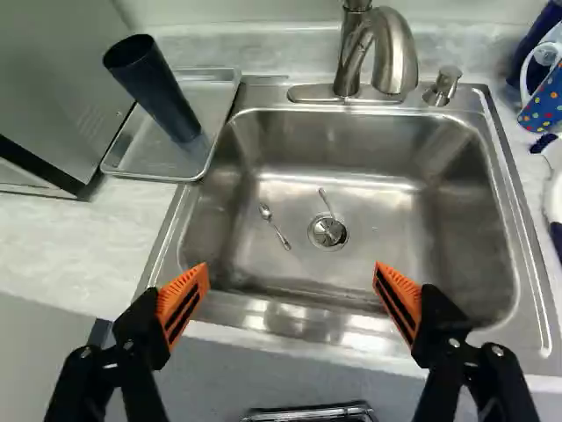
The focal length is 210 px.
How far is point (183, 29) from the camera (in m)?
0.476
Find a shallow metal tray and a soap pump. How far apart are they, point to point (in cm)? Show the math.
Shallow metal tray: at (141, 172), depth: about 43.5 cm
Soap pump: at (443, 86), depth: about 40.4 cm
Gap across the image: about 63.4 cm
Depth gap = 43.5 - 40.4 = 3.1 cm
Straight-line distance = sqrt(gap across the image^2 + depth gap^2) = sqrt(63.4^2 + 3.1^2) = 63.5 cm
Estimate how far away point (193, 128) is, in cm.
44.9
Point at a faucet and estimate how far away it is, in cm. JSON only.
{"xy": [386, 53], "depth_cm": 22.6}
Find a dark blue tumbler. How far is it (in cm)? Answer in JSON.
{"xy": [151, 86], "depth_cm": 34.2}
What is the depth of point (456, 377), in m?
0.088
